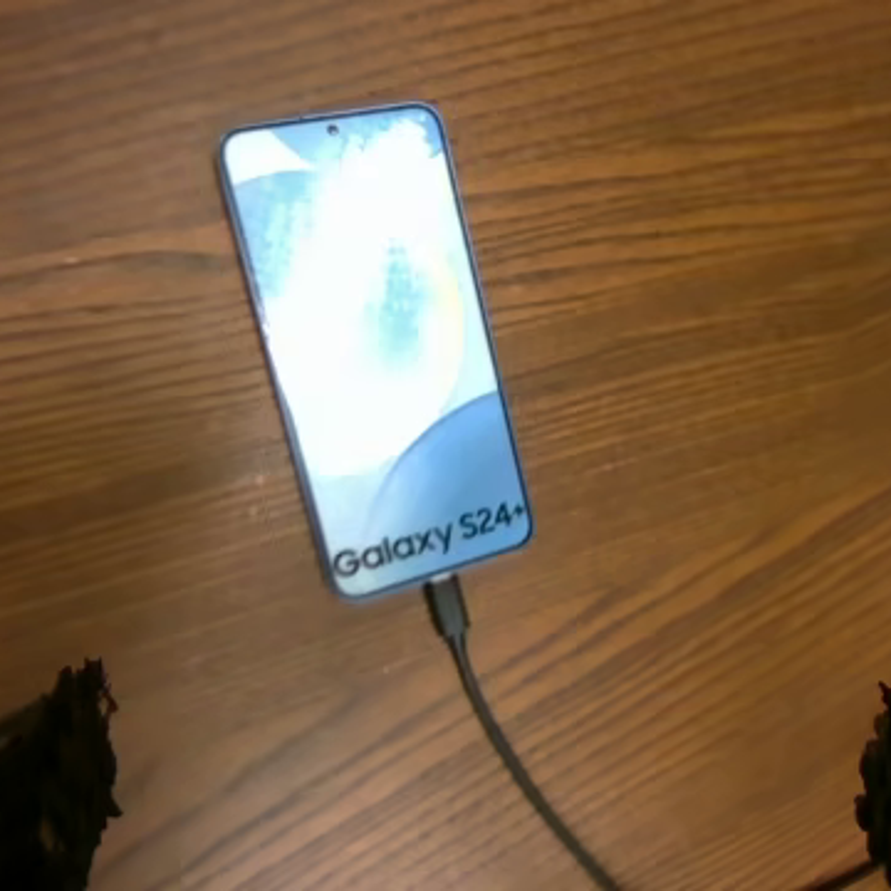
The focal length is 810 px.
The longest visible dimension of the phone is 157 mm.
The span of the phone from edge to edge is 73 mm.
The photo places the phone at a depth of 263 mm.
